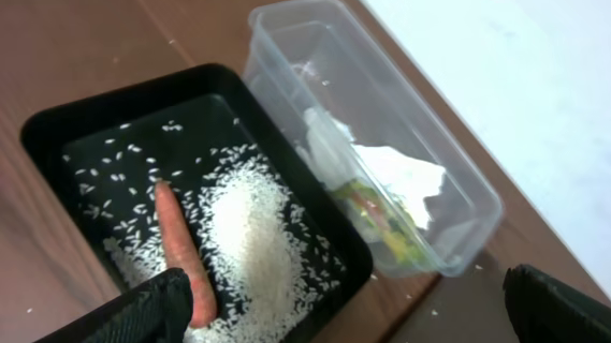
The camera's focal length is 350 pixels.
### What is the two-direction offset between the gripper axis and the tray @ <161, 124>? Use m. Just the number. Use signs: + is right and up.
-0.184, -0.046

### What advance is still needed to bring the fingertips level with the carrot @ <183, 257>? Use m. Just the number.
0.144

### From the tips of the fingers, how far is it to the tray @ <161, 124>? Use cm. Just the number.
31.8

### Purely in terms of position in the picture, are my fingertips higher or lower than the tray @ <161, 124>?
lower

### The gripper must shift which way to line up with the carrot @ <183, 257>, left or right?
left

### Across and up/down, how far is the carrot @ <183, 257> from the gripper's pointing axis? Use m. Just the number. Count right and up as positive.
-0.130, -0.119

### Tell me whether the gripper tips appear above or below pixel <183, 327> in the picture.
above

